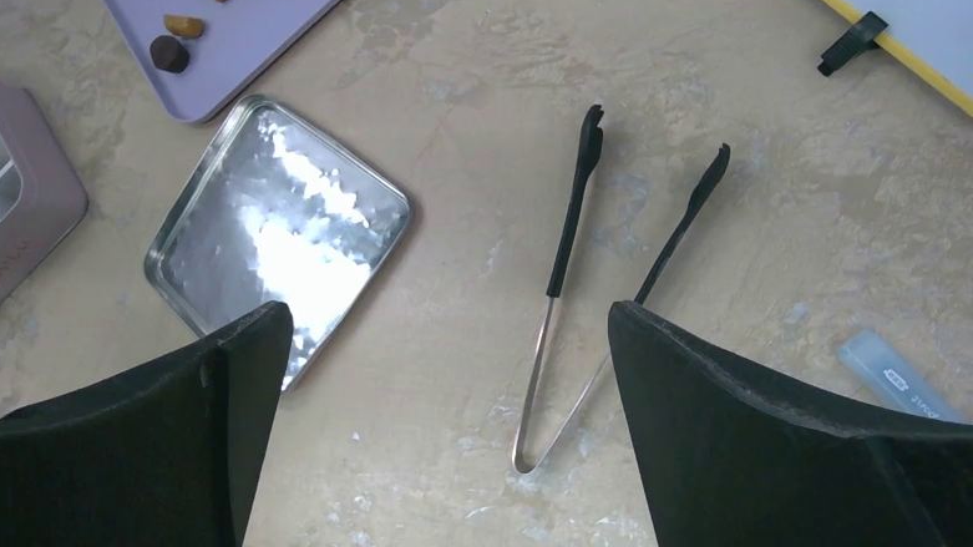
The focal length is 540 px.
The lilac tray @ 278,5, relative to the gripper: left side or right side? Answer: Left.
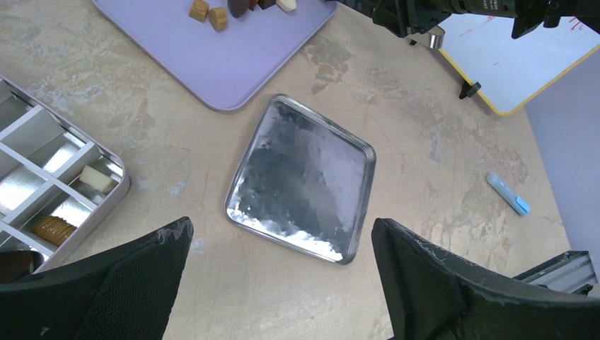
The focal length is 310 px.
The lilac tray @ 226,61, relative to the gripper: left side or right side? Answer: Left.
